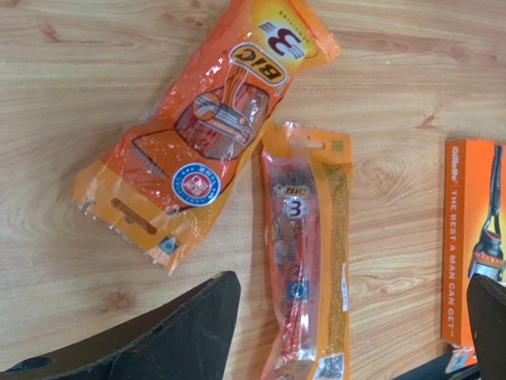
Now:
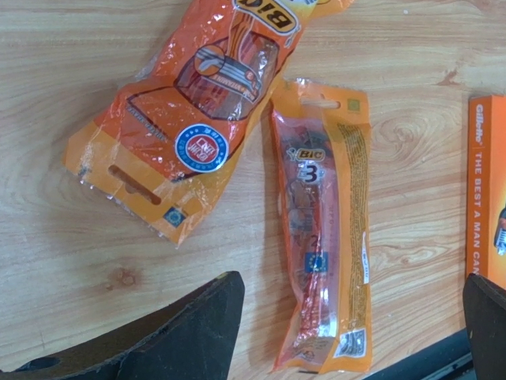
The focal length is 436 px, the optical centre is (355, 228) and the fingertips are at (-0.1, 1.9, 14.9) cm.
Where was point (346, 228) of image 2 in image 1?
[327, 258]
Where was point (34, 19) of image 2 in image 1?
[52, 69]
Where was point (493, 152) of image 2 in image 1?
[467, 190]
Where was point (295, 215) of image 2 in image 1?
[280, 245]
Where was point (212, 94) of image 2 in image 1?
[207, 136]
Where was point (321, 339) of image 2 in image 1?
[300, 362]
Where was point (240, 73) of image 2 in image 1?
[233, 119]
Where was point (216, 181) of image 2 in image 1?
[208, 214]
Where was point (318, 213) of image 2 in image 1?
[301, 245]
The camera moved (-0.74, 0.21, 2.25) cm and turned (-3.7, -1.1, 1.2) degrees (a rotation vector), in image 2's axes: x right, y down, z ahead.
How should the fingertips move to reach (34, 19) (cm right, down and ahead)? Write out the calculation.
Same point in image 1: (52, 69)
Lens distortion: small
Without the rotation = (52, 69) rotated by (3.7, 1.1, -1.2) degrees = (53, 45)
Parallax in y = 45 - 19 = 26 px
Pixels from centre = 45 - 228 = -183 px
Depth = (focal length × move down - pixels from centre × move ahead) / parallax = (436 × 0.21 - (-183) × 2.25) / 26 = (91.56 - (-411.75)) / 26 = 503.31 / 26 = 19.4 cm
Right of the camera ≈ -14.5 cm
Down from the camera ≈ -9.4 cm
From the fingertips = (right, down, depth) - fingertips = (-14.5, -9.4, 19.4) - (-0.1, 1.9, 14.9) = (-14.4, -11.3, 4.5) cm
Would closing now pinch that exact spot? no
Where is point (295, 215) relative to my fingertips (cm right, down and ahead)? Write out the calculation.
Same point in image 1: (280, 245)
Lens distortion: small
Without the rotation = (280, 245) rotated by (3.7, 1.1, -1.2) degrees = (289, 218)
Parallax in x = 289 - 295 = -6 px, too small to triangulate
Estimated depth ≈ 24.9 cm
Right of the camera = (x - centre x) × depth / focal length = (295 - 355) × 24.9 / 436 = -3.4 cm
Down from the camera = (y - centre y) × depth / focal length = (215 - 228) × 24.9 / 436 = -0.7 cm
From the fingertips = (right, down, depth) - fingertips = (-3.4, -0.7, 24.9) - (-0.1, 1.9, 14.9) = (-3.3, -2.6, 10.0) cm
Would closing now pinch that exact spot? no
